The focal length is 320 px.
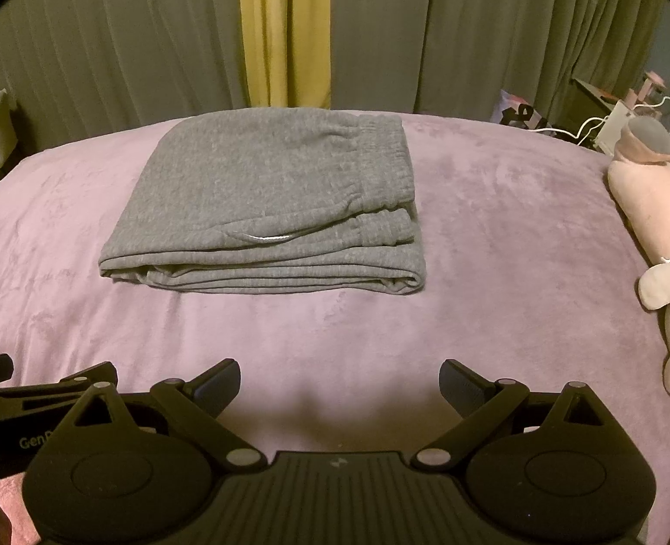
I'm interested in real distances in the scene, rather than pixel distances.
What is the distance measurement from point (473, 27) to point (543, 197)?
88.4 centimetres

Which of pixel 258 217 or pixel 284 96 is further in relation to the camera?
pixel 284 96

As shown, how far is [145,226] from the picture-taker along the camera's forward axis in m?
0.32

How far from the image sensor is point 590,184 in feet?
1.41

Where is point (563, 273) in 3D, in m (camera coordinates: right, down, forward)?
(0.287, 0.000, 0.328)

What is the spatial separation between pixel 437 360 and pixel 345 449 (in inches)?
4.73

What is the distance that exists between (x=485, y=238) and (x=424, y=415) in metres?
0.23

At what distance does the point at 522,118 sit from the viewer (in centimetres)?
82.5

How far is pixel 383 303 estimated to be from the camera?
1.058 feet

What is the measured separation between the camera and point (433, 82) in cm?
103.3

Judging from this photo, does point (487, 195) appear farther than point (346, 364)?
Yes

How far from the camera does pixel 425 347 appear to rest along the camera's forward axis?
29.4 cm

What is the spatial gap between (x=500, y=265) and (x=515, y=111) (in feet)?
2.81

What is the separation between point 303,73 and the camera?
102.9 centimetres

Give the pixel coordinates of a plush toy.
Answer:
(646, 188)

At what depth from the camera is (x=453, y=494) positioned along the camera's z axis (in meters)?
0.04

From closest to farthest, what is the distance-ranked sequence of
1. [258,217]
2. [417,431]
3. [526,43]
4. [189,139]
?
[417,431]
[258,217]
[189,139]
[526,43]

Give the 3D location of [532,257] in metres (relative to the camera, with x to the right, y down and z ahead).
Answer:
(0.246, -0.020, 0.344)
